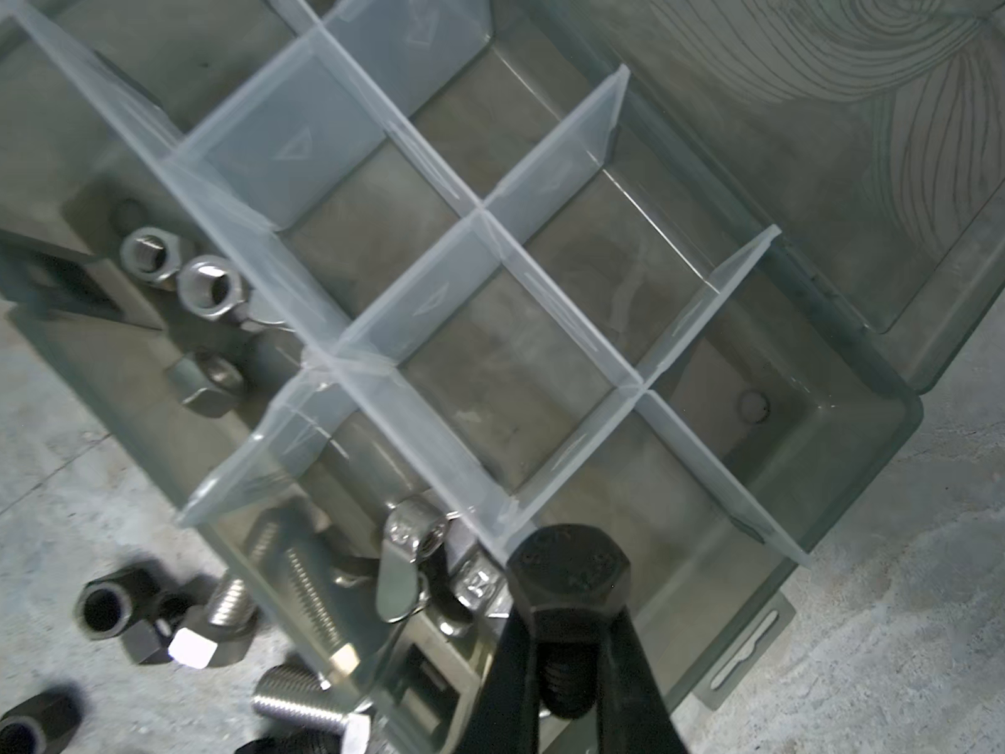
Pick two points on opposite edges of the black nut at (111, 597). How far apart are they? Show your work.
True span ≈ 2.1 cm
Edges: (97, 579), (132, 623)
Span in pixels = √((132 − 97)² + (623 − 579)²) = 56 px
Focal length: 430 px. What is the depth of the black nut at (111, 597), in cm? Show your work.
Distance from the camera = focal length × true span / span in pixels = 430 × 2.1 / 56 = 16.1 cm
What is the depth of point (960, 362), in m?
0.196
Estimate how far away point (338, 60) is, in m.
0.135
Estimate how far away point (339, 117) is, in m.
0.158
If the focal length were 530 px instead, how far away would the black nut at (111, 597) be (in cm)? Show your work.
Distance from the camera = focal length × true span / span in pixels = 530 × 2.1 / 56 = 19.9 cm
